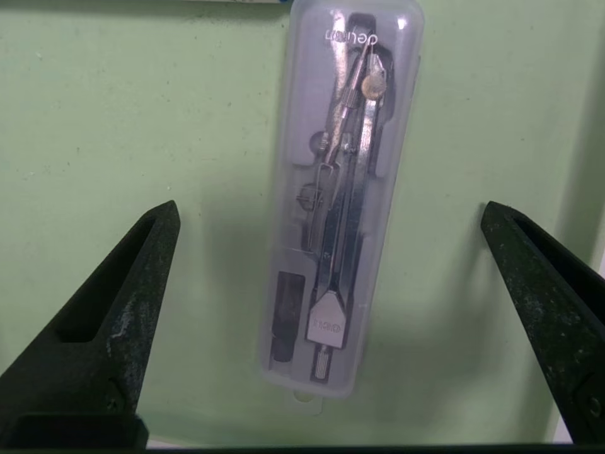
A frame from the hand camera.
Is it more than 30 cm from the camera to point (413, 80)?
No.
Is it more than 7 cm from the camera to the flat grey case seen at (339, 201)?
Yes.
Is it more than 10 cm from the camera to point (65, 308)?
No.
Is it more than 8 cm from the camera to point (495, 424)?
Yes.
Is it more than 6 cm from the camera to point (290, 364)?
Yes.
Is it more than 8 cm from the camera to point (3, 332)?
Yes.
